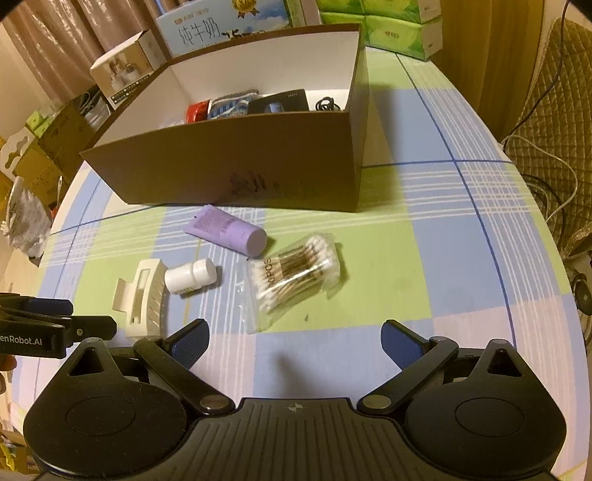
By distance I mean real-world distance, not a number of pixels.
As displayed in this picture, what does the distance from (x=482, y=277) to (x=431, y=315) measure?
62 millimetres

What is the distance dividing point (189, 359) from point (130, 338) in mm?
202

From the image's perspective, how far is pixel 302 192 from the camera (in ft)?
0.846

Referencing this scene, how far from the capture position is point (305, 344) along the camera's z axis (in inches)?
8.49

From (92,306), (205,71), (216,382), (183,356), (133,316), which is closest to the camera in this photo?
(183,356)

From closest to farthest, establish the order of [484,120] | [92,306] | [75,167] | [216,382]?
[216,382] < [92,306] < [484,120] < [75,167]

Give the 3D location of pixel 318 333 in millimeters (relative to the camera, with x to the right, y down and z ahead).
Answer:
(18, 62, 218)

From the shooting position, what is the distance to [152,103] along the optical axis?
14.36 inches

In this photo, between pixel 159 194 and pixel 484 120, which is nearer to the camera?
pixel 159 194

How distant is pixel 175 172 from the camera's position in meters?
0.270

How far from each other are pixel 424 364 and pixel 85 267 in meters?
0.434

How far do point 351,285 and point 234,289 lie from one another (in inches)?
4.25

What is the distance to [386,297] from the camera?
21.9 cm

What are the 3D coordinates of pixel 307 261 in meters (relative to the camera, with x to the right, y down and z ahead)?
(0.009, 0.005, 0.224)

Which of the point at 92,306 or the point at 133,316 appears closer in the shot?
the point at 133,316

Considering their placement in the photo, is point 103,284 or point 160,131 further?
point 103,284

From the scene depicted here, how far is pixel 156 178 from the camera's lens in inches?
11.21

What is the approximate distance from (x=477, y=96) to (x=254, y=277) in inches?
32.74

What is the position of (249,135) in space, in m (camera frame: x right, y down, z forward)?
(-0.036, -0.095, 0.203)

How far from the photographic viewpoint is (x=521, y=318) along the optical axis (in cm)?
17.6

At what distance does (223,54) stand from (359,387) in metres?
0.479

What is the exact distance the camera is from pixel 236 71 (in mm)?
375

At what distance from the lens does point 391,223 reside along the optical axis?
0.827 ft
